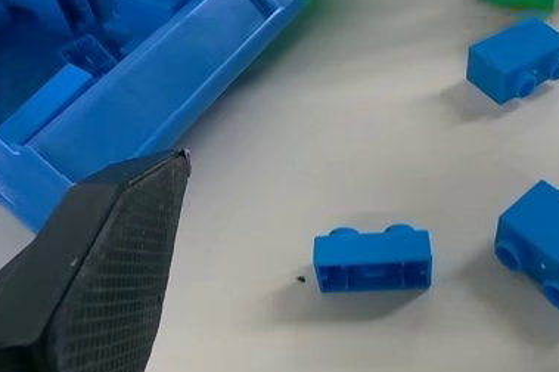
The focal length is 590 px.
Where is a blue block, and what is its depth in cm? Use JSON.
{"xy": [353, 260], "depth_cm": 15.9}
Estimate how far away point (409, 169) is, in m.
0.20
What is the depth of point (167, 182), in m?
0.09
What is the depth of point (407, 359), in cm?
15.0
